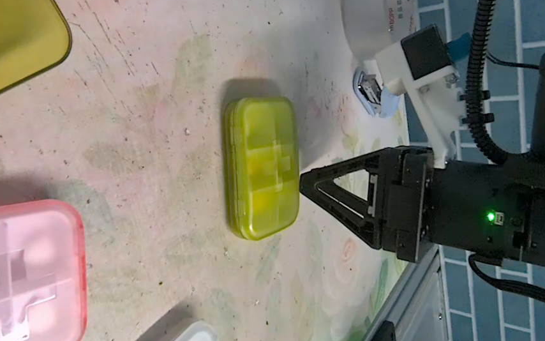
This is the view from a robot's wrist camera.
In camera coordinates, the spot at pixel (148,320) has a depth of 266 mm.
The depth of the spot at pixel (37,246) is 191 mm.
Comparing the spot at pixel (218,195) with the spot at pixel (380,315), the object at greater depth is the spot at pixel (380,315).
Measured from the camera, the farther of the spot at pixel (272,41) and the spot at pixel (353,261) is the spot at pixel (353,261).
